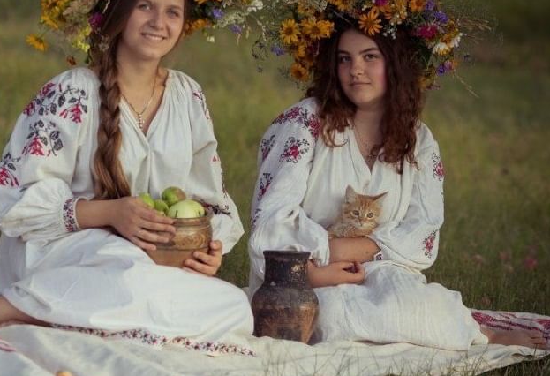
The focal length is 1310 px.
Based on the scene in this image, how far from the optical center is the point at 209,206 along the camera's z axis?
5872mm

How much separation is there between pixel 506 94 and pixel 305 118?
7.57m

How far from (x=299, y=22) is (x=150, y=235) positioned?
1.38m

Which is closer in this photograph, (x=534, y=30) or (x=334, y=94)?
(x=334, y=94)

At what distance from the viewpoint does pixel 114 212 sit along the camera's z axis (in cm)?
530

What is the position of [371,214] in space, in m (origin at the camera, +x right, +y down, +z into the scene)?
(0.43, 0.12, 5.95)

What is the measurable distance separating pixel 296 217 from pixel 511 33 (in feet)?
38.3

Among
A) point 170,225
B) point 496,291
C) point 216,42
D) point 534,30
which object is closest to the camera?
point 170,225

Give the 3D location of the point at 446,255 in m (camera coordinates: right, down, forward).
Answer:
(1.00, 0.39, 7.75)

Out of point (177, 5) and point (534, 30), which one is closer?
point (177, 5)

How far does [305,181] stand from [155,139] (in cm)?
74

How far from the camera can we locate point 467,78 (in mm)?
13946

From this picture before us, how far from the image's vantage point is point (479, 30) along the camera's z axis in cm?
616

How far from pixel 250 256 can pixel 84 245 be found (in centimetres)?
84

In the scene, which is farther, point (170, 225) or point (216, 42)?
point (216, 42)

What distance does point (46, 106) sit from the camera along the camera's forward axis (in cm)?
543

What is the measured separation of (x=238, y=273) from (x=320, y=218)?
1042 millimetres

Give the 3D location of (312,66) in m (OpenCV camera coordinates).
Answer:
(0.17, -0.57, 6.17)

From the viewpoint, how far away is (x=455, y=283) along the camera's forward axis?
7.18m

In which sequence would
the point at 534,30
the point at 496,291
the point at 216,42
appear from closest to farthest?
the point at 496,291
the point at 216,42
the point at 534,30

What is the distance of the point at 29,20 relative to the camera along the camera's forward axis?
548 inches

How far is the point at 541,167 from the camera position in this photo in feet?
35.0

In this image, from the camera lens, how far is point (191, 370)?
5.03 metres
